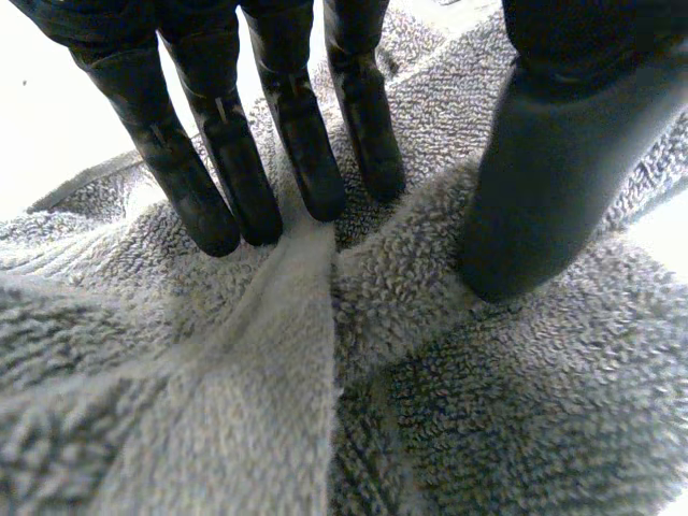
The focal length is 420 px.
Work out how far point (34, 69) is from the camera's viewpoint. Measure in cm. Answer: 53.6 cm
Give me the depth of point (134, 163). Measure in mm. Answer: 170 mm
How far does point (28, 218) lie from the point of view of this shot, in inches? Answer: 5.8 in
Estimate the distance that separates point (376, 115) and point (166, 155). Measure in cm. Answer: 6.0 cm
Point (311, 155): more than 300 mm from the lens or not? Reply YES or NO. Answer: NO
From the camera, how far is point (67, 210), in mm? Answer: 161 mm
